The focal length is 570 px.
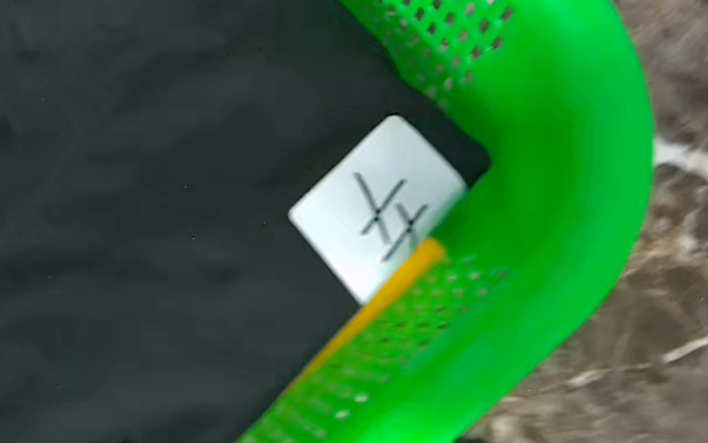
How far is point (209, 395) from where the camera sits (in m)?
0.179

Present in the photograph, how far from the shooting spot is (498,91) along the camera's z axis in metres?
0.188

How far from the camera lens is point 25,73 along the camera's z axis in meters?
0.186

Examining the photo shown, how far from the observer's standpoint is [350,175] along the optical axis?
179 millimetres

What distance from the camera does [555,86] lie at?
0.167m

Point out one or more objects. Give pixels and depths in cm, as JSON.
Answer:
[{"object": "basket", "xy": [586, 59], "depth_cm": 15.9}, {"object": "yellow-orange t-shirt", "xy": [375, 303], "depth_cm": 18.5}, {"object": "black t-shirt", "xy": [18, 274], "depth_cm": 17.9}, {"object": "label sticker", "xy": [375, 206], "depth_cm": 17.8}]

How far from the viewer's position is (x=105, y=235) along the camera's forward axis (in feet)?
0.587

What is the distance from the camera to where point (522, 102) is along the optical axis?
0.182 meters

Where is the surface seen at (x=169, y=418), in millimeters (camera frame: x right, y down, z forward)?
(-57, 55, 178)

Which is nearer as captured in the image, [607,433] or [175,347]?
[175,347]

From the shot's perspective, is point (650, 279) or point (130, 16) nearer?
point (130, 16)

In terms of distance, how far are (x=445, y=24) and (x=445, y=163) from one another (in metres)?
0.046

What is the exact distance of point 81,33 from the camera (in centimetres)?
18.6

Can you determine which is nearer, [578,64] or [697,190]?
[578,64]

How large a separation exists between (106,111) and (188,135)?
3.1 cm

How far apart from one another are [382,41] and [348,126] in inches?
2.30

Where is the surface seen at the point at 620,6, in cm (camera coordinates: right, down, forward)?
(12.2, -9.4, 26.5)

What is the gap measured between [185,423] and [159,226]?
0.056m
